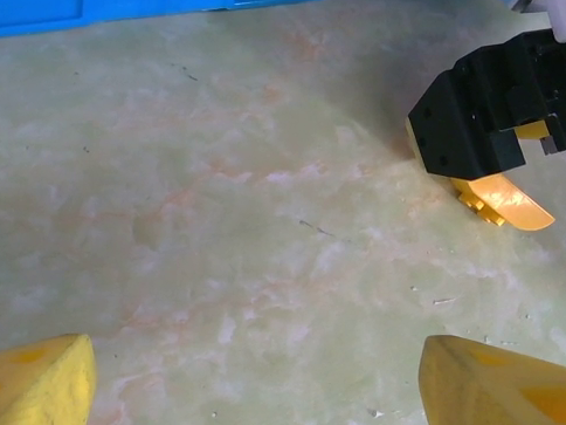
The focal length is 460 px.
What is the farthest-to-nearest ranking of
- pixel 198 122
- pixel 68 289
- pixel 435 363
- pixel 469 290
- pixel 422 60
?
pixel 422 60, pixel 469 290, pixel 198 122, pixel 68 289, pixel 435 363

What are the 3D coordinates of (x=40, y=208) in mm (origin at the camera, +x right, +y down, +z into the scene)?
(-121, -2, 222)

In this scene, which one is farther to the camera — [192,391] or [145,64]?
[145,64]

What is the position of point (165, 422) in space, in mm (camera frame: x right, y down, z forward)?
(-54, 96, 213)

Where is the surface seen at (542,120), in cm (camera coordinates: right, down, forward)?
(12.2, -4.4, 22.2)

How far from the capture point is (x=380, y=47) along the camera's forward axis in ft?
1.11

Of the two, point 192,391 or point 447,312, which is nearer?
point 192,391

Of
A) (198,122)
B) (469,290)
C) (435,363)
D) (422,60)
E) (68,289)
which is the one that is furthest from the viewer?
(422,60)

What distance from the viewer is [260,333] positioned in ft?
0.79

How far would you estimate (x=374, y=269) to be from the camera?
276 mm

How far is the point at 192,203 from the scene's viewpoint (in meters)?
0.25

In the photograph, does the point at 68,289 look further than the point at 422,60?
No

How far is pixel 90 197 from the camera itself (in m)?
0.23

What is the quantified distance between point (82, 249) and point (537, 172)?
1.040ft

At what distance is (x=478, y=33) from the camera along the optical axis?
0.38 m

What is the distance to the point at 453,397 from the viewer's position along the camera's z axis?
8.4 centimetres

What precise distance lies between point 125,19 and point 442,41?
241mm

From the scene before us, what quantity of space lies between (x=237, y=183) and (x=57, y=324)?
0.12 m

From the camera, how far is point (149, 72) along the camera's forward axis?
0.875 ft

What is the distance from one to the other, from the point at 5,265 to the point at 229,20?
202mm

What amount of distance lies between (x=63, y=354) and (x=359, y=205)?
0.743 ft

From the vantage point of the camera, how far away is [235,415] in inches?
8.86

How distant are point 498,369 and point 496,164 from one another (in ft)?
0.62
